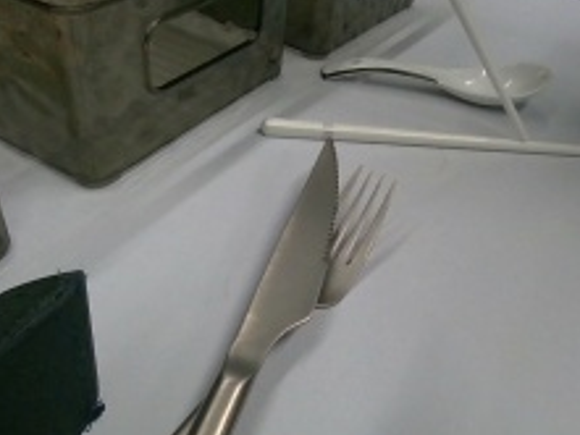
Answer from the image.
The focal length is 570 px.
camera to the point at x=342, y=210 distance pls The depth is 10.1 inches.
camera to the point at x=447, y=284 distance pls The depth is 9.0 inches.
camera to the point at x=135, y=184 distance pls The depth is 10.1 inches.
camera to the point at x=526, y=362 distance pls The depth is 8.0 inches.
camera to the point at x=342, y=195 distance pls The depth is 10.4 inches.
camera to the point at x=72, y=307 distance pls The depth is 3.1 inches.
